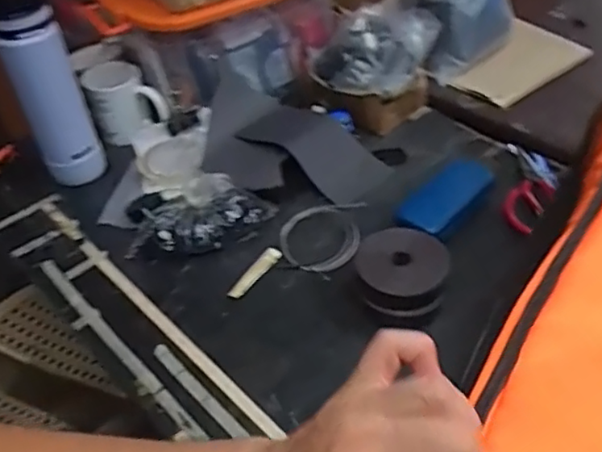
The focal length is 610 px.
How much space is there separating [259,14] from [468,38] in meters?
0.32

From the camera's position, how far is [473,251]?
2.289 feet

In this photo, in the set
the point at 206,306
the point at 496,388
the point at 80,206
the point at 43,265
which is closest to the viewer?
the point at 496,388

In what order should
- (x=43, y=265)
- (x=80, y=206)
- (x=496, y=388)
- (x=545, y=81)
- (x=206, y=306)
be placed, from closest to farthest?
(x=496, y=388)
(x=206, y=306)
(x=43, y=265)
(x=80, y=206)
(x=545, y=81)

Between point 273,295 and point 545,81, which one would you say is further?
point 545,81

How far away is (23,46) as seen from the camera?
2.438 feet

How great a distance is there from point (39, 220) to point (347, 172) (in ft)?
1.39

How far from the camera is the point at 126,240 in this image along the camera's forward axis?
77.9cm

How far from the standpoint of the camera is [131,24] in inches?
33.83

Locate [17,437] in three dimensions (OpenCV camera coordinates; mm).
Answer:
(-181, 135, 397)

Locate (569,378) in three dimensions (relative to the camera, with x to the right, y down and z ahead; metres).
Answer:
(0.162, 0.092, 0.365)

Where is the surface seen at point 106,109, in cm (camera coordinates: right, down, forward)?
(-28.0, -16.8, 90.3)

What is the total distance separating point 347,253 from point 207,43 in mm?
371

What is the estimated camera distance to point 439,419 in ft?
0.89

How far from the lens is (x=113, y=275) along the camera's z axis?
0.74 metres

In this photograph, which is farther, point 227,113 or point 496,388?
point 227,113

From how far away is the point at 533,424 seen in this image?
34.8 cm

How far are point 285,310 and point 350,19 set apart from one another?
46.8 centimetres

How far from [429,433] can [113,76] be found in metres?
0.78

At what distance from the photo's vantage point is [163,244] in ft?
2.44

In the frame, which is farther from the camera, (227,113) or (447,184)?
(227,113)

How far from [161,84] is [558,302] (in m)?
0.66

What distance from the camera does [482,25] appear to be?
3.062 feet
